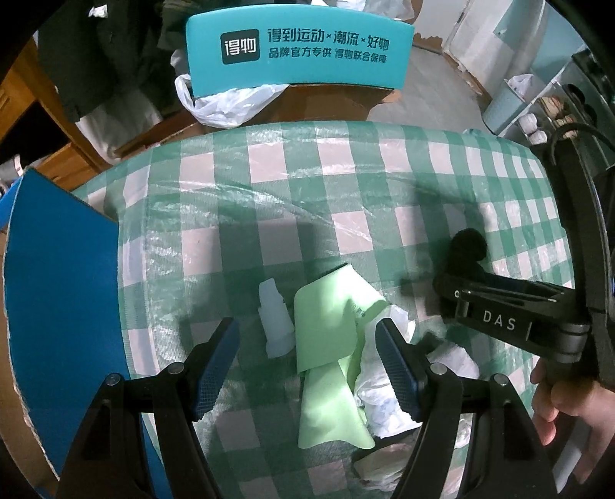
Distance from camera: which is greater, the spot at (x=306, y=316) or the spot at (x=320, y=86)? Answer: the spot at (x=320, y=86)
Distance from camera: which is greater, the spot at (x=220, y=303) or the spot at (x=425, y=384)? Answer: the spot at (x=220, y=303)
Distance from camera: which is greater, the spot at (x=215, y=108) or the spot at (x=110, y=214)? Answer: the spot at (x=215, y=108)
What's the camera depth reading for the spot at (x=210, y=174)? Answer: around 17.1 cm
